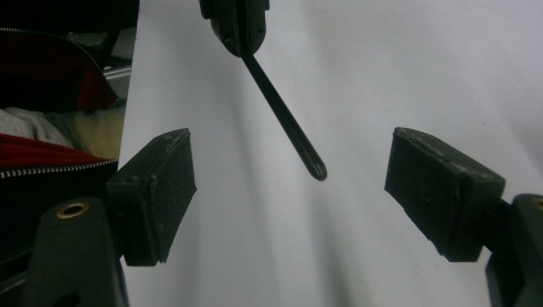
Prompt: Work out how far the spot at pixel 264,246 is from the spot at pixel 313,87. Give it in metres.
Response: roughly 0.127 metres

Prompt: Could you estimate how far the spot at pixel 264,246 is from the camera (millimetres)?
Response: roughly 164 millimetres

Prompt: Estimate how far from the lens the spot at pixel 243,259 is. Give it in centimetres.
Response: roughly 16.2 centimetres

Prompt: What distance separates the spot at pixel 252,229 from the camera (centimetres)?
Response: roughly 17.0 centimetres

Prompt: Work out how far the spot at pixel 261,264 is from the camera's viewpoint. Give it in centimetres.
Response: roughly 15.9 centimetres

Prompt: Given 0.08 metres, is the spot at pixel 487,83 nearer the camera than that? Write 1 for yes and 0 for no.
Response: 0

